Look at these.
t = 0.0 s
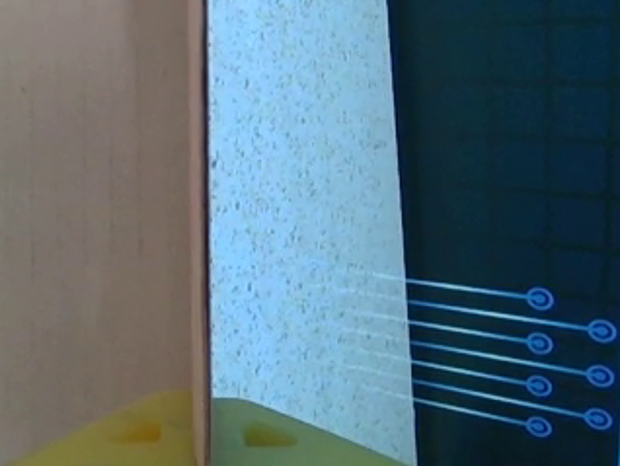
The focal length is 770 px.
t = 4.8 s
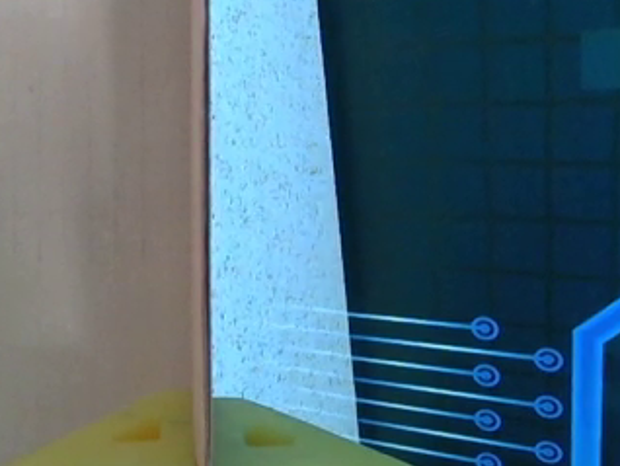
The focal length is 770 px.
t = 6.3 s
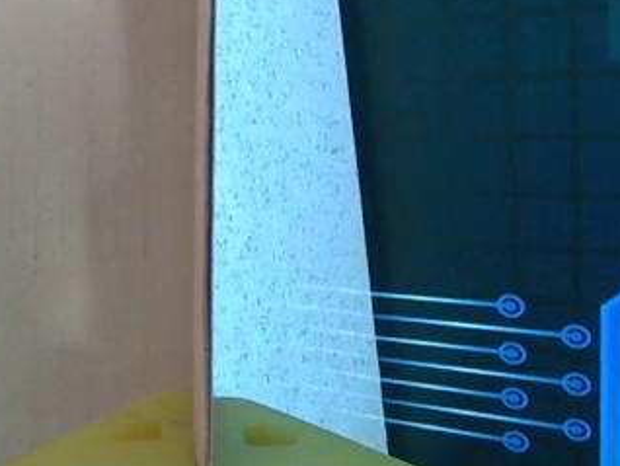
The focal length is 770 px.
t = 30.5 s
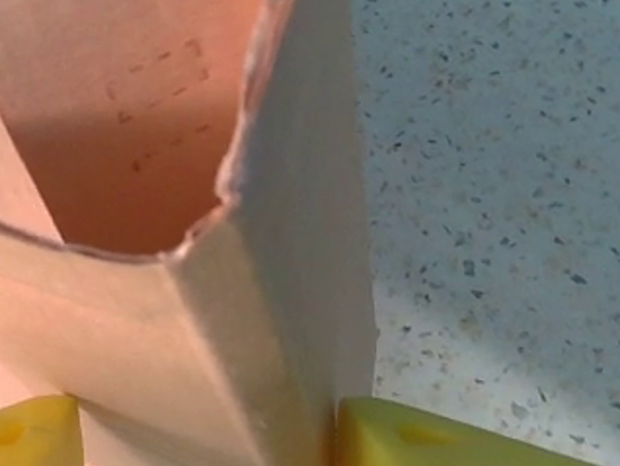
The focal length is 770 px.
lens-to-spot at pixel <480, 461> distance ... 7.8 centimetres
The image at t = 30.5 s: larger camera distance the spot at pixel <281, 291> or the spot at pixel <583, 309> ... The spot at pixel <583, 309>
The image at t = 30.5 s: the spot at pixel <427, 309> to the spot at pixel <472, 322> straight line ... 1.3 centimetres
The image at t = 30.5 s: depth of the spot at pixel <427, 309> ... 22.9 centimetres
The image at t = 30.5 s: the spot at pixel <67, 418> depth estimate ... 8.5 centimetres
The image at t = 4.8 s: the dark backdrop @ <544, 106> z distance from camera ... 46.3 centimetres
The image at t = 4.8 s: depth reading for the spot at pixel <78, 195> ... 11.7 centimetres
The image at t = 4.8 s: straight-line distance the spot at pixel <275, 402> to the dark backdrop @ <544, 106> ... 23.0 centimetres
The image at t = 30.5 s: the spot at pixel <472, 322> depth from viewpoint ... 22.5 centimetres
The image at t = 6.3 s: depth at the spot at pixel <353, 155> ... 48.8 centimetres
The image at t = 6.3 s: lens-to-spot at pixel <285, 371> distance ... 40.3 centimetres
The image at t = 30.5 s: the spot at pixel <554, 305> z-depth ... 22.2 centimetres
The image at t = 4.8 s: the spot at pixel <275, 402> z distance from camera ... 42.7 centimetres
